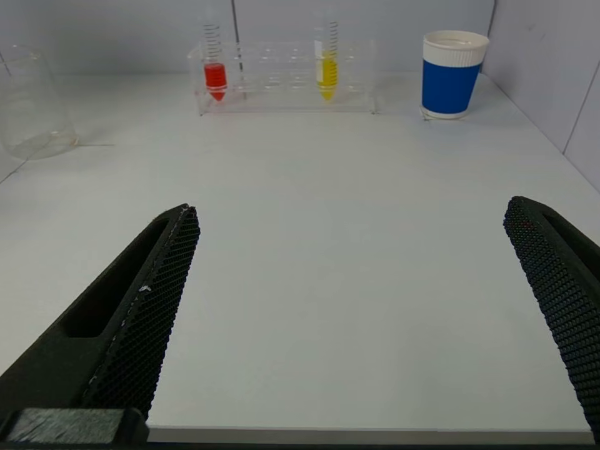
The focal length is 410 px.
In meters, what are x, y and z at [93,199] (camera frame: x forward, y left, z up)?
(0.399, 0.197, 0.025)

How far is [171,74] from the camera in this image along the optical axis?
2.262ft

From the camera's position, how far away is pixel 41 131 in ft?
1.512

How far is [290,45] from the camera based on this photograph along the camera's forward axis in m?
0.658

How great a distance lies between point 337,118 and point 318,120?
0.027m

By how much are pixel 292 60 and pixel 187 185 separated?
0.358m

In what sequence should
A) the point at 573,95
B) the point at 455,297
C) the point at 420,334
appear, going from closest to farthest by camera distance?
the point at 420,334 → the point at 455,297 → the point at 573,95

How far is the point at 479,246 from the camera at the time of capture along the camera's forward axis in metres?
0.319

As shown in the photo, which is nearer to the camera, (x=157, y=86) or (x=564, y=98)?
(x=564, y=98)

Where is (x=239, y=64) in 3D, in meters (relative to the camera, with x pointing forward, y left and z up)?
(0.669, 0.097, 0.262)

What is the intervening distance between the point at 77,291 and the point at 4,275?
67 millimetres

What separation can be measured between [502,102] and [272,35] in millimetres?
366

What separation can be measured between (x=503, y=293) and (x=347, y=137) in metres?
0.268

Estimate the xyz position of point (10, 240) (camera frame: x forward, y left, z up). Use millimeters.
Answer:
(353, 243, -14)

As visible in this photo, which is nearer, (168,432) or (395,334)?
(168,432)

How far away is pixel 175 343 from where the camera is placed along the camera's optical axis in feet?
0.854

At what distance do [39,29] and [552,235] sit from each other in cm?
80.9

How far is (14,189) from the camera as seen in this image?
1.377 feet

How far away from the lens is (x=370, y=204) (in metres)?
0.372

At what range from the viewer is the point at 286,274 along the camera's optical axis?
305mm

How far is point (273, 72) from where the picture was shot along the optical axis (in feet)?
2.251

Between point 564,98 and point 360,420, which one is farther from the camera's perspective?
point 564,98

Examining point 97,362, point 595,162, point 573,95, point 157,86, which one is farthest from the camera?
point 157,86
